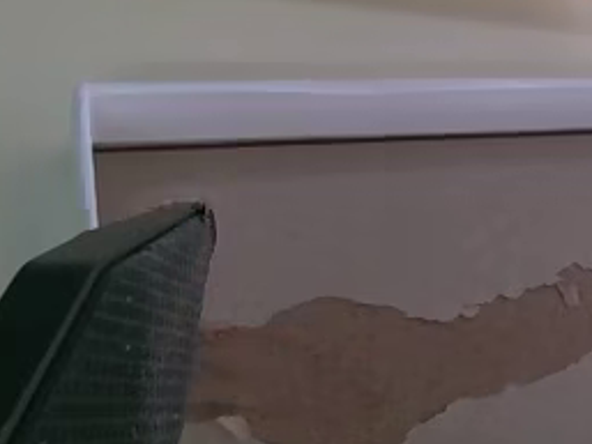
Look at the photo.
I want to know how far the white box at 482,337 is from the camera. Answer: 7.2 inches
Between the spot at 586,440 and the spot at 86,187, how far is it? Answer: 4.2 inches
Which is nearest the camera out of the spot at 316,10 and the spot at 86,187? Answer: The spot at 86,187
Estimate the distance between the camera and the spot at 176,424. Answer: 3.6 inches
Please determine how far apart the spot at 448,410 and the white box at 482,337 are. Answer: 0.7 inches
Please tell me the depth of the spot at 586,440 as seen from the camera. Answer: 7.1 inches
